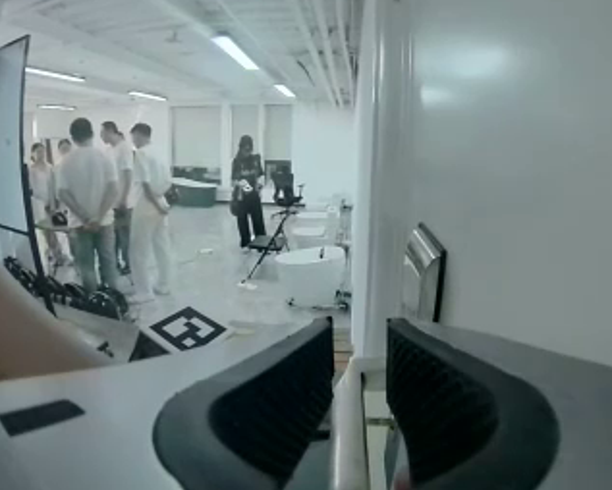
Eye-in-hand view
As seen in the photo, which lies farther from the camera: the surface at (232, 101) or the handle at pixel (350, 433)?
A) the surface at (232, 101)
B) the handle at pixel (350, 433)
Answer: A) the surface at (232, 101)
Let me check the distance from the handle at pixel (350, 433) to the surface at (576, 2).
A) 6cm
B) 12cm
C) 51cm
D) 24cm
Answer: D) 24cm
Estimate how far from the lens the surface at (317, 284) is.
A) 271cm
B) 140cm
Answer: A) 271cm
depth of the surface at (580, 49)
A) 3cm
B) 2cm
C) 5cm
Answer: C) 5cm
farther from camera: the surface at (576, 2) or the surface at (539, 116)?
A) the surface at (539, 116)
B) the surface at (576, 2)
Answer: A) the surface at (539, 116)
